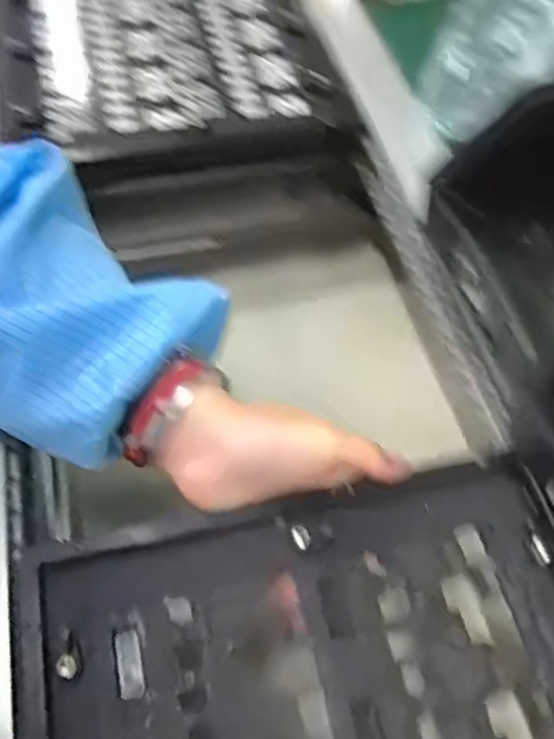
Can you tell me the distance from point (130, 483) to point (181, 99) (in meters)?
0.313

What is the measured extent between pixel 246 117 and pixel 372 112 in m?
0.103

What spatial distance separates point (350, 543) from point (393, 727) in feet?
0.282

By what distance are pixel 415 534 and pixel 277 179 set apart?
42.3 cm

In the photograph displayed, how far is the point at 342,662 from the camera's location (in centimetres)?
32.0

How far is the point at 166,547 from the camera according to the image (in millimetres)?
345

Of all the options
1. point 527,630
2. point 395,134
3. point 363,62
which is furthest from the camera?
point 363,62

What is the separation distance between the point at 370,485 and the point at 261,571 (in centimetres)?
7.2

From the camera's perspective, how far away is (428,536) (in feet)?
1.143

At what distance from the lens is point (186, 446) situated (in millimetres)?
328

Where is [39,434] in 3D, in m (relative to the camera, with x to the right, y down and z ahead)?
(-0.117, 0.032, 0.341)

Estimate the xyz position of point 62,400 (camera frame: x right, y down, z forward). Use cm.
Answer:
(-10.1, 1.5, 32.7)

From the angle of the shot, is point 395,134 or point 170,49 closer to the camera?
point 395,134

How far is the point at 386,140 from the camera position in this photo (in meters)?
0.556

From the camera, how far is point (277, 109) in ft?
1.886

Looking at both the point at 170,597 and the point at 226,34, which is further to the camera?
the point at 226,34

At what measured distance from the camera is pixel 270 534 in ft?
1.151

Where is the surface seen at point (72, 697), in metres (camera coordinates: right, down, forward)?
(-0.092, 0.147, 0.305)

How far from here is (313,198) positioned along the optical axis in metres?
0.652

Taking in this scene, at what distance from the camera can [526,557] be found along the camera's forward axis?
341mm

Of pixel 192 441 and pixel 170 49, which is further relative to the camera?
pixel 170 49

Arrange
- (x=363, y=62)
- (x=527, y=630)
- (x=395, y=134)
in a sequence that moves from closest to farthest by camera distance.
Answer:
(x=527, y=630)
(x=395, y=134)
(x=363, y=62)

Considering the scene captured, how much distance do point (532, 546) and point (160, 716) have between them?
19.6 centimetres
